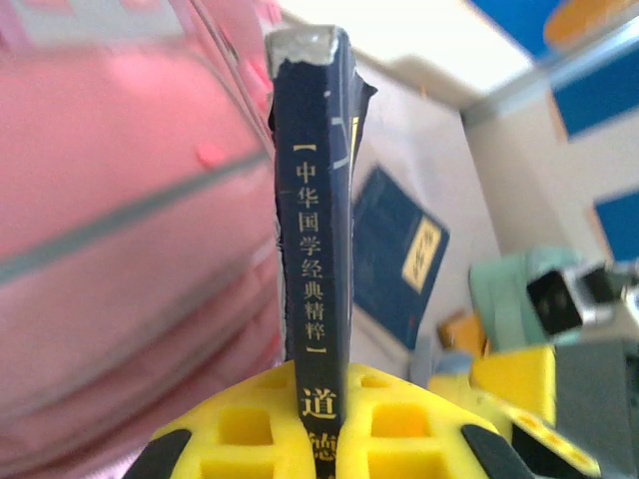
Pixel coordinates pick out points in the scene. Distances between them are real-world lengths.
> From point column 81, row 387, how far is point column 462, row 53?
0.638 meters
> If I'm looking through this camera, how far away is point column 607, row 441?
0.163 meters
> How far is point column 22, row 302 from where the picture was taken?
0.158 meters
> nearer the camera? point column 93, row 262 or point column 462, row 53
point column 93, row 262
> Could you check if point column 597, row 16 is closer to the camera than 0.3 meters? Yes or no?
no
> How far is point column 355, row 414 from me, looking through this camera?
0.068 meters
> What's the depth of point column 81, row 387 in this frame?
0.168 meters
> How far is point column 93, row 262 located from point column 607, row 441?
0.236 meters
